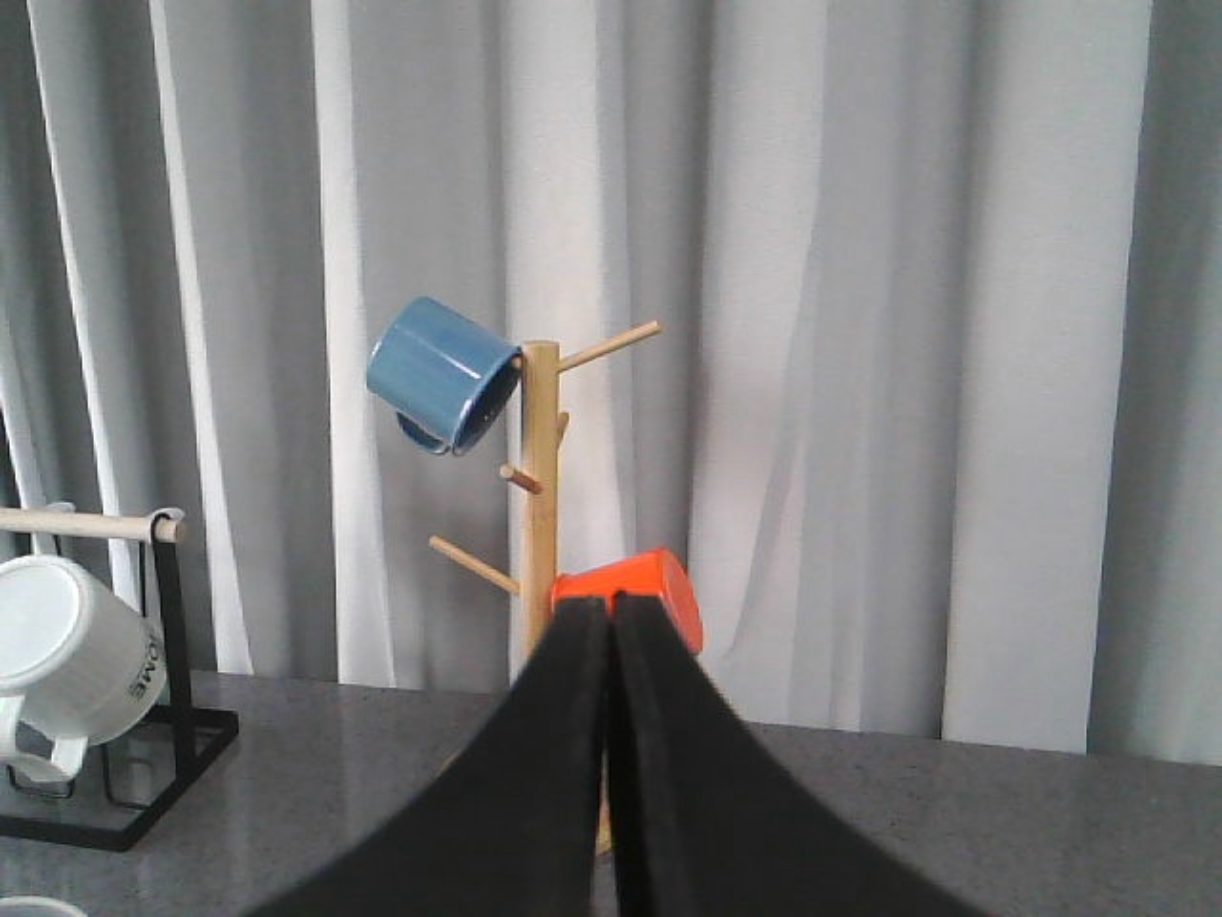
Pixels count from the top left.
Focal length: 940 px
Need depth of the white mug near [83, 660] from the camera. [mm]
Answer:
Roughly 518 mm from the viewpoint.
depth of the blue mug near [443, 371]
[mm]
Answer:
Its depth is about 538 mm.
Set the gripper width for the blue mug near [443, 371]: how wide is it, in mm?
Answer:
It's about 83 mm across.
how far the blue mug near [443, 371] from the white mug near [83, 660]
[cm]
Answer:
The distance is about 25 cm.
